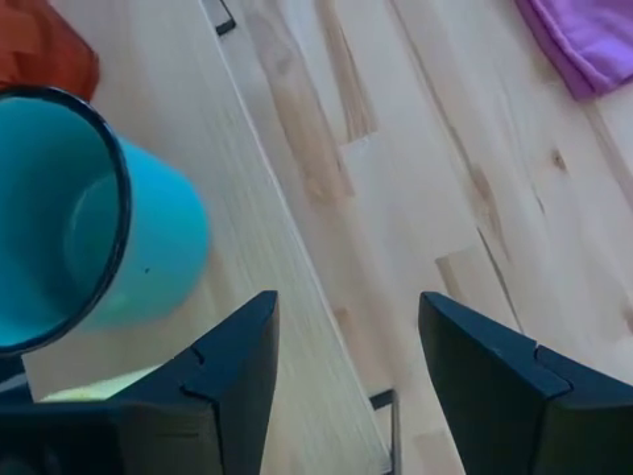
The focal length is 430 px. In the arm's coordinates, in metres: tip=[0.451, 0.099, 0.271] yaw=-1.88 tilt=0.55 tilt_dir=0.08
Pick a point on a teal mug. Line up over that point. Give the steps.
Teal mug: at (32, 226)
Spot straight below the gripper: (404, 302)
Offset right in the picture ≈ -0.189 m
Offset up in the picture ≈ 0.040 m
Picture right, in the arm's axes = (cos(yaw), sin(yaw)) = (cos(-1.88), sin(-1.88)) = (-0.304, -0.953)
Picture up, in the arm's axes = (-sin(yaw), cos(yaw)) = (0.953, -0.304)
Move = offset right × picture right + offset up × picture up = -0.189 × (-0.304, -0.953) + 0.040 × (0.953, -0.304) = (0.096, 0.168) m
New position = tip + move = (0.451, 0.099) + (0.096, 0.168) = (0.547, 0.267) m
Length of the move = √(0.096² + 0.168²) = 0.193 m
Lined up to begin with (within 0.02 m)? 0.193 ≥ 0.02, so no
